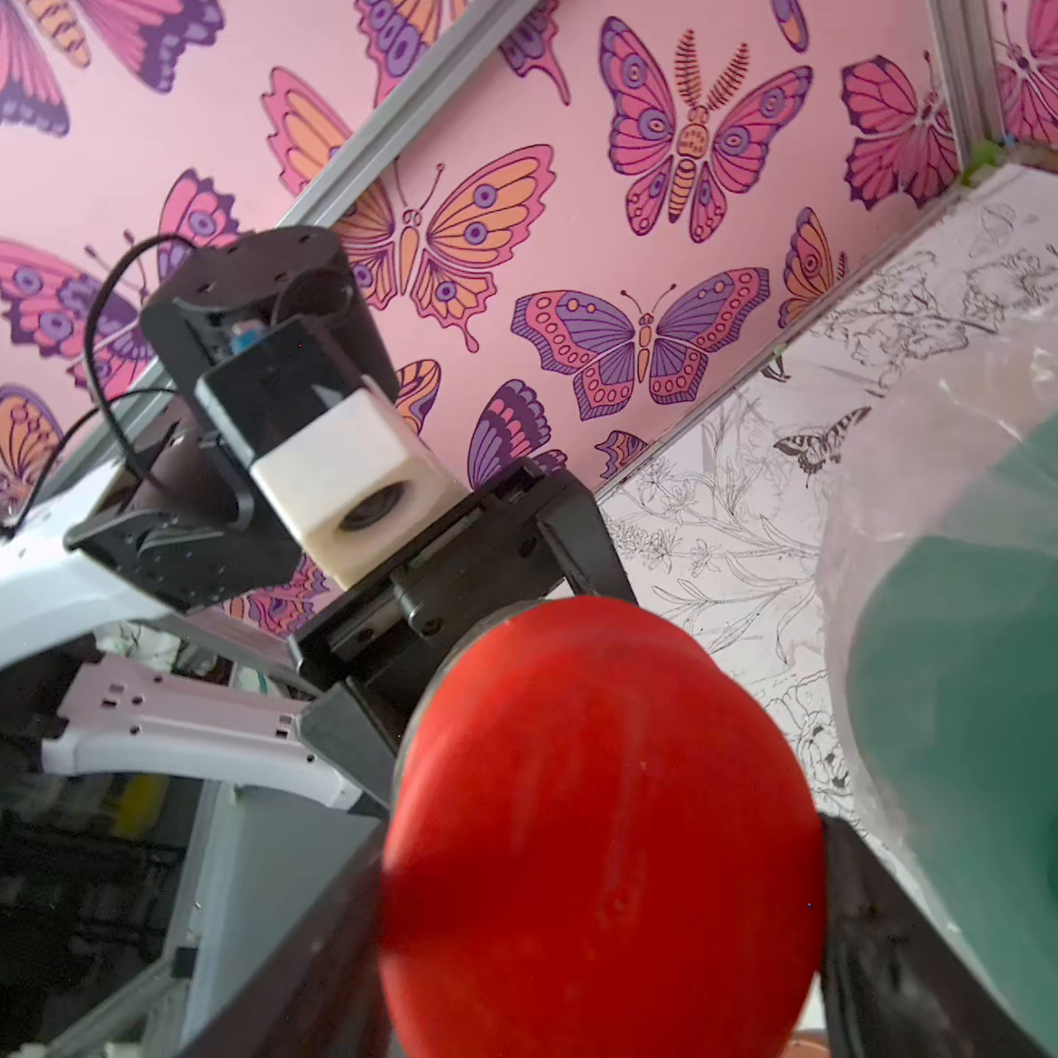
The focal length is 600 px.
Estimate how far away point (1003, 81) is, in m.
0.596
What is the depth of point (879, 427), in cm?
19.5
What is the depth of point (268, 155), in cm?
50.3
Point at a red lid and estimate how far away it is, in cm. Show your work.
Position in the image: (602, 861)
Edge pixels: (390, 827), (820, 827)
Span in the image = 820 − 390 = 430 px
Physical span ≈ 6.2 cm
Distance from the camera = focal length × physical span ÷ span in the image = 600 × 6.2 ÷ 430 = 8.7 cm
